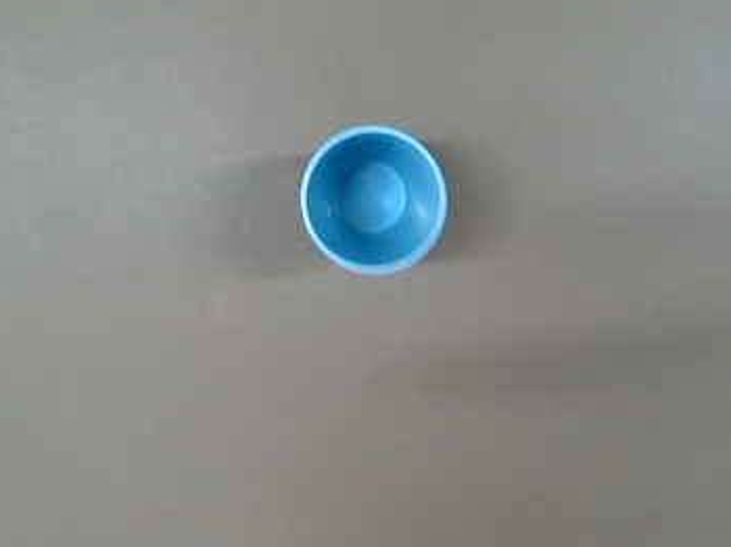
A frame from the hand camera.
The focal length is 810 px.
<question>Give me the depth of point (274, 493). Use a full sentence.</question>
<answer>Point (274, 493) has a depth from the camera of 55.7 centimetres.</answer>
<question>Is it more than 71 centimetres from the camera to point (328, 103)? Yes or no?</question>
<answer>No</answer>
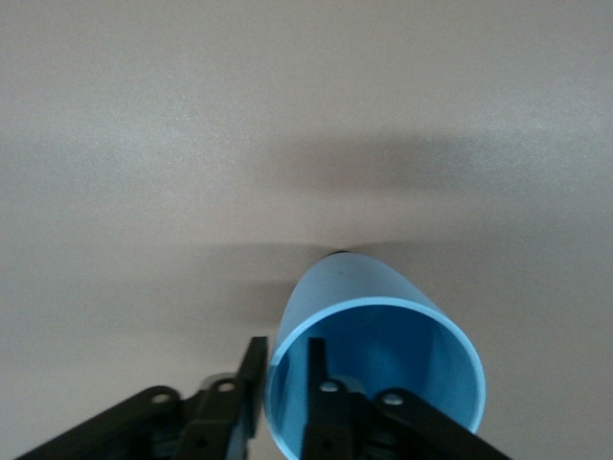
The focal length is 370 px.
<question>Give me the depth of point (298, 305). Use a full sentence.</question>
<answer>Point (298, 305) has a depth from the camera of 14.4 centimetres.</answer>
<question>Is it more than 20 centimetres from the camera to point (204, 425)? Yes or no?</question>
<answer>No</answer>
